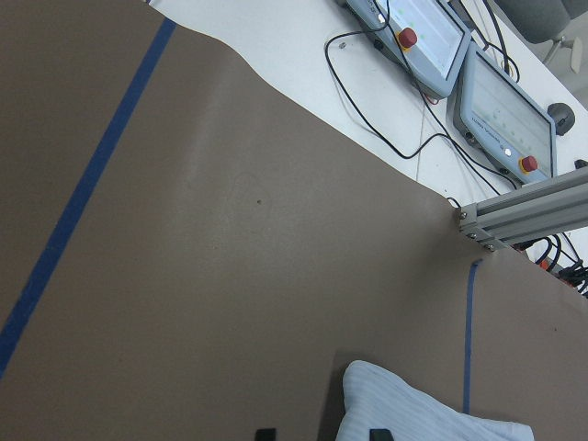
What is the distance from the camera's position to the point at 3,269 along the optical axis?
241 millimetres

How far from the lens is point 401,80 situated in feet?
2.316

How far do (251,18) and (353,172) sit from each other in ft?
0.892

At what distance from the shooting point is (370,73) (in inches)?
26.16

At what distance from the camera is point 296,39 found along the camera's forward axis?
0.589 m

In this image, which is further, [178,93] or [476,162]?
[476,162]

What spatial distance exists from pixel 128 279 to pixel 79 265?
3.0 centimetres

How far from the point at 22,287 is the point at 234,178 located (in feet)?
0.541

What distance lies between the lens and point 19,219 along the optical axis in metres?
0.253

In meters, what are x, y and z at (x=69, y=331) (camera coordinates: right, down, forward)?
(-0.133, 0.064, 0.252)

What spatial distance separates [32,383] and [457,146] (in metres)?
0.702

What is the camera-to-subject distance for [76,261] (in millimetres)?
264

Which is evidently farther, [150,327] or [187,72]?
[187,72]

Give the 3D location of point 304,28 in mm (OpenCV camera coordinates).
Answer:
(14, -275, 605)

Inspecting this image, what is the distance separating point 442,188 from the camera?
689 millimetres

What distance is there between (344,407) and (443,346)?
14.2 centimetres

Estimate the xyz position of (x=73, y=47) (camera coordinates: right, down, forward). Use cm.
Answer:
(-15.6, -12.3, 29.9)

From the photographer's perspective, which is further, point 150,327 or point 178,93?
point 178,93

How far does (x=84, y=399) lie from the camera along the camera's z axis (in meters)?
0.247

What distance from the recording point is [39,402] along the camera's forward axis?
0.769 feet

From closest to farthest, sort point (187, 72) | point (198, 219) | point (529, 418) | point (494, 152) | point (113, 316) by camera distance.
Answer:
1. point (113, 316)
2. point (198, 219)
3. point (187, 72)
4. point (529, 418)
5. point (494, 152)

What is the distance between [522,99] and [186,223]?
2.730ft

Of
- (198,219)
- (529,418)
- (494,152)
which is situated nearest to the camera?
(198,219)
